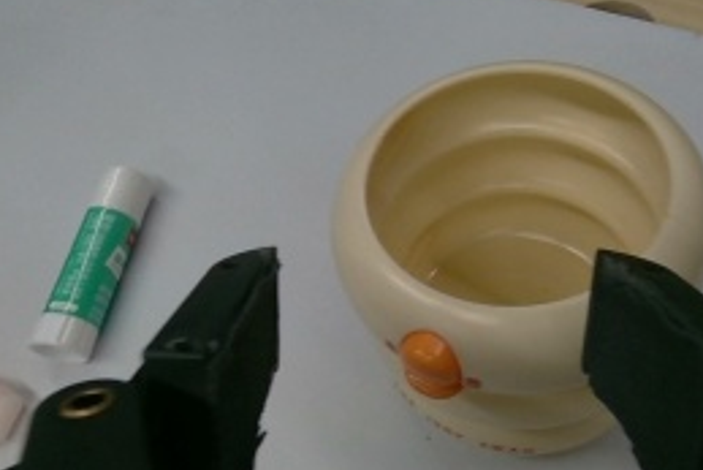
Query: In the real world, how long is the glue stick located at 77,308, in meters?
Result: 0.096
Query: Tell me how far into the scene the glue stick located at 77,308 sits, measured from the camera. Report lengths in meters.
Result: 0.259
